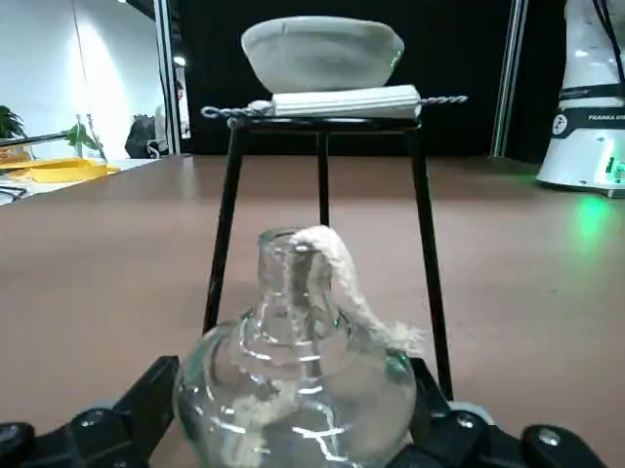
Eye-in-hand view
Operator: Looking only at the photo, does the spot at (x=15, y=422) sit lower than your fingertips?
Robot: yes
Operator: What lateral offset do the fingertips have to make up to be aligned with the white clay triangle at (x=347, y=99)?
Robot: right by 2.0 cm
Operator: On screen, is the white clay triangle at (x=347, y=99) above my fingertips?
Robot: yes
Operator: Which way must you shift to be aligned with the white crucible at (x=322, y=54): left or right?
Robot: right
